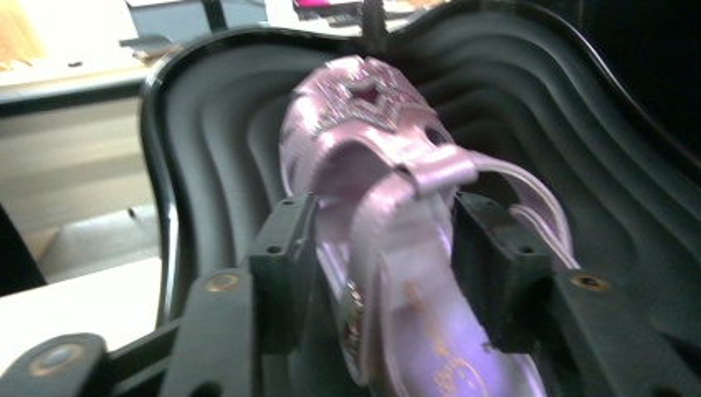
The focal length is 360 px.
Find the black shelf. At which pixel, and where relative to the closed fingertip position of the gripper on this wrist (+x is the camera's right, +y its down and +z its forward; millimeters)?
[205,124], offset (-90, -49, 85)

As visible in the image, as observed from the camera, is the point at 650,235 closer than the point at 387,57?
Yes

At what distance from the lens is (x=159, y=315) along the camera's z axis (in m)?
0.134

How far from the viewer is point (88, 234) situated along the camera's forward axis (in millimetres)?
1659

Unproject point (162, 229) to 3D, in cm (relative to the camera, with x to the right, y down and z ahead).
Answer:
(-8.4, 1.4, 16.0)

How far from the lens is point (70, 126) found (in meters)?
1.220

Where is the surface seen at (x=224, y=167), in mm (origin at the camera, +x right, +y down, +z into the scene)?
(-66, -16, 186)

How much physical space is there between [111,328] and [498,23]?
0.402 metres

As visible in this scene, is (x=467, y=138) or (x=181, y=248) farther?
(x=467, y=138)

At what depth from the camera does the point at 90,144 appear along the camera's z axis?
1.283 m

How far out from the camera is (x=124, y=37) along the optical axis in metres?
1.603

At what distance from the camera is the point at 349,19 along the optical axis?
5.161 ft

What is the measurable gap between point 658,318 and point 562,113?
12.1 centimetres

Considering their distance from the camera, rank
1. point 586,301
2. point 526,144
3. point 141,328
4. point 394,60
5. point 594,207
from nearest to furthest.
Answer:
1. point 586,301
2. point 594,207
3. point 526,144
4. point 394,60
5. point 141,328

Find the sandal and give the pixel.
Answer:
(372, 166)

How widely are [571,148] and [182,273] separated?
21.1cm

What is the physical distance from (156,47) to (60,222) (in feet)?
2.638

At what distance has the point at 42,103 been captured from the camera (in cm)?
95.8

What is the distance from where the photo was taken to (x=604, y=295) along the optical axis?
0.208 ft
